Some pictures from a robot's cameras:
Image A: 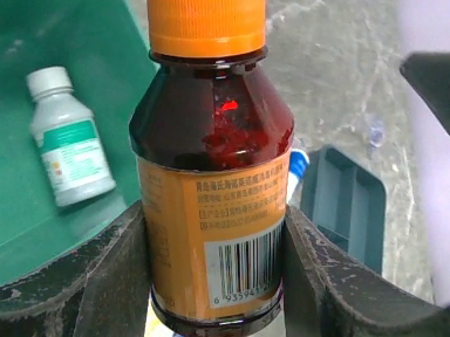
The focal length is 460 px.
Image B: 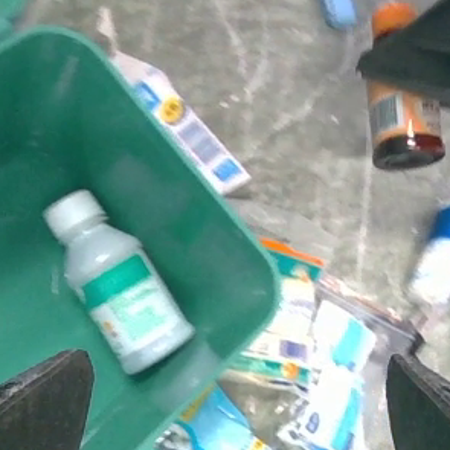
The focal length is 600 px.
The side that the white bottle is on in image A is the left.
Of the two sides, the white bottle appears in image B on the left.
